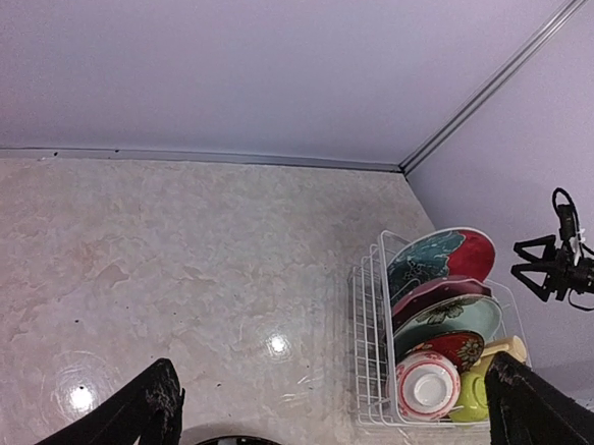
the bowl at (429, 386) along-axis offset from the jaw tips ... 8.4 in
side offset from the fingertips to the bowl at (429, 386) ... 5.4 in right
